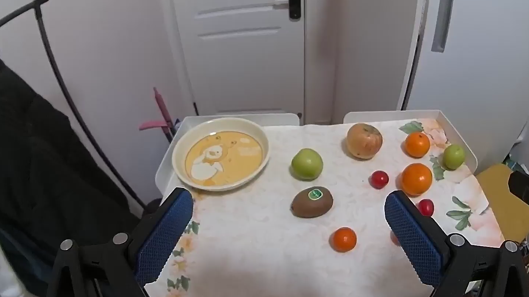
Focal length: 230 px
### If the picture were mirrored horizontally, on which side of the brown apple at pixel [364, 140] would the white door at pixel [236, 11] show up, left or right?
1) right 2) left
1

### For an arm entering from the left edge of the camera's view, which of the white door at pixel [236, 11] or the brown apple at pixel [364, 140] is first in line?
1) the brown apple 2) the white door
2

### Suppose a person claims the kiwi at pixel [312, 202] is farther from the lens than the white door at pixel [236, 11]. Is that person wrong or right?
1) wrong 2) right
1

